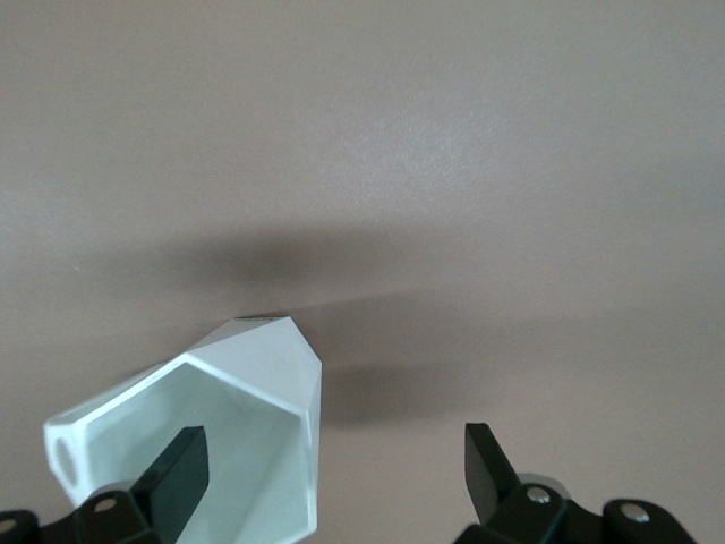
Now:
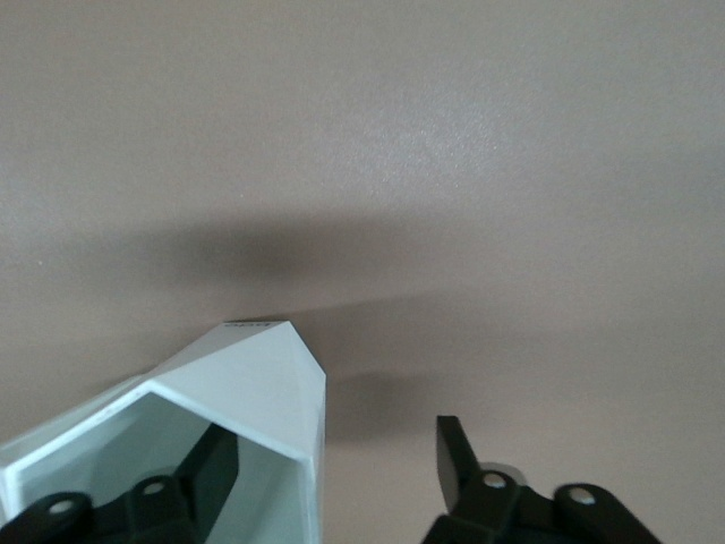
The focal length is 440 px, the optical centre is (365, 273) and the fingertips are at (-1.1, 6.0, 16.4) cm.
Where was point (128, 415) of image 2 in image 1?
[166, 382]
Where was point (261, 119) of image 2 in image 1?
[264, 145]
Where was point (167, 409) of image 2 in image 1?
[196, 378]
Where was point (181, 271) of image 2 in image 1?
[197, 275]
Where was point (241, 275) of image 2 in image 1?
[248, 278]
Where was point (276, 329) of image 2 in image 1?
[279, 322]
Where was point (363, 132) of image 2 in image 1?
[350, 155]
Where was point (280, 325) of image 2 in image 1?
[282, 320]
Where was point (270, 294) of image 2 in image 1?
[273, 294]
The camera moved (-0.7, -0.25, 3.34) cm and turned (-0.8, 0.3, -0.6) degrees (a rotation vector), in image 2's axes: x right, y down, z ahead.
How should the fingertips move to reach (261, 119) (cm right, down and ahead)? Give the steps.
Same point in image 1: (264, 145)
Lens distortion: small
Without the rotation = (264, 145) rotated by (0.8, -0.3, 0.6) degrees = (263, 137)
Disparity in y = 137 − 119 = 18 px
Pixels from centre = 137 − 273 = -136 px
Depth = (focal length × move down − pixels from centre × move ahead) / disparity = (440 × (-0.25) − (-136) × 3.34) / 18 = (-110 − (-454.24)) / 18 = 344.24 / 18 = 19.1 cm
Right of the camera = (x − centre x) × depth / focal length = (261 − 365) × 19.1 / 440 = -4.5 cm
Down from the camera = (y − centre y) × depth / focal length = (119 − 273) × 19.1 / 440 = -6.7 cm
Offset = (right, down, depth) − fingertips = (-4.5, -6.7, 19.1) − (-1.1, 6.0, 16.4) = (-3.4, -12.7, 2.7) cm
Between the fingers? no
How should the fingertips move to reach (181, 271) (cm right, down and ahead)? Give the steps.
Same point in image 1: (197, 275)
Lens distortion: small
Without the rotation = (197, 275) rotated by (0.8, -0.3, 0.6) degrees = (194, 267)
Disparity in x = 194 − 181 = 13 px
Pixels from centre = 194 − 365 = -171 px
Depth = (focal length × move right − pixels from centre × move ahead) / disparity = (440 × (-0.7) − (-171) × 3.34) / 13 = (-308 − (-571.14)) / 13 = 263.14 / 13 = 20.2 cm
Right of the camera = (x − centre x) × depth / focal length = (181 − 365) × 20.2 / 440 = -8.4 cm
Down from the camera = (y − centre y) × depth / focal length = (271 − 273) × 20.2 / 440 = -0.1 cm
Offset = (right, down, depth) − fingertips = (-8.4, -0.1, 20.2) − (-1.1, 6.0, 16.4) = (-7.3, -6.1, 3.8) cm
Between the fingers? no
